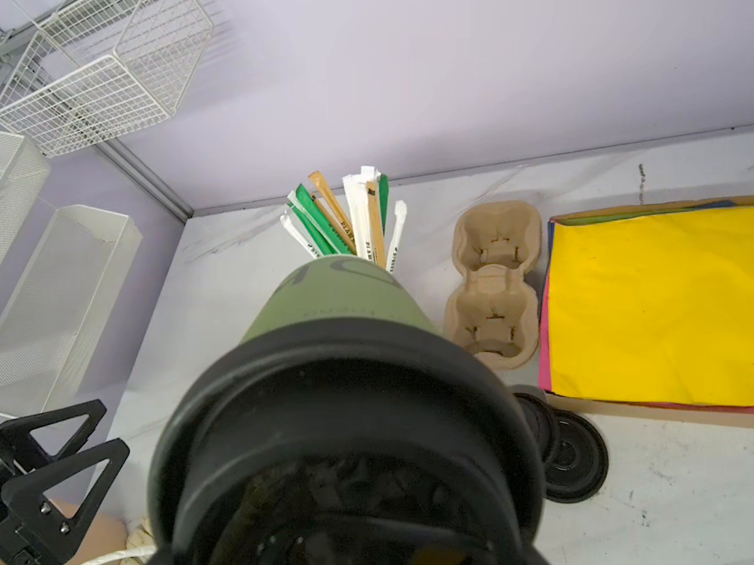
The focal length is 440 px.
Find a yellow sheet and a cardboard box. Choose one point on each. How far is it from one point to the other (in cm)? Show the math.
Yellow sheet: pixel (672, 294), depth ≈ 44.2 cm
Cardboard box: pixel (720, 416), depth ≈ 39.8 cm
Difference in the image plane ≈ 10.6 cm
Depth difference = 44.2 - 39.8 = 4.4 cm
Straight-line distance = √(difference in the image plane² + depth difference²) = √(10.6² + 4.4²) = 11.5 cm
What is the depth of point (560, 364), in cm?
45.6
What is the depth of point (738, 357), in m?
0.398
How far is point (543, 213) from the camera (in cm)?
59.3
